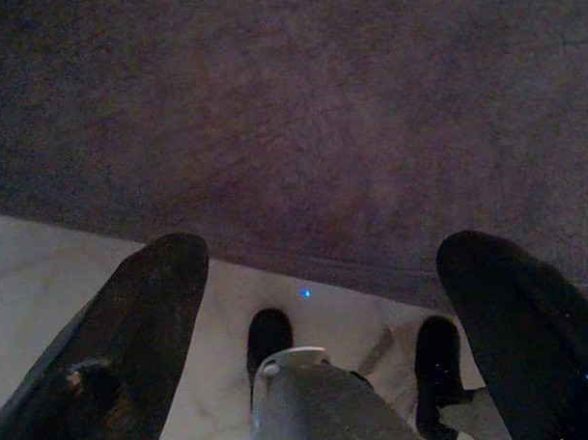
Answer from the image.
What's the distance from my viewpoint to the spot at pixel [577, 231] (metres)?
0.189 meters.
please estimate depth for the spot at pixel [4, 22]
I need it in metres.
0.171 meters.
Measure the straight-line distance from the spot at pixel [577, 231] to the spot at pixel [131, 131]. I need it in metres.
0.224 meters.
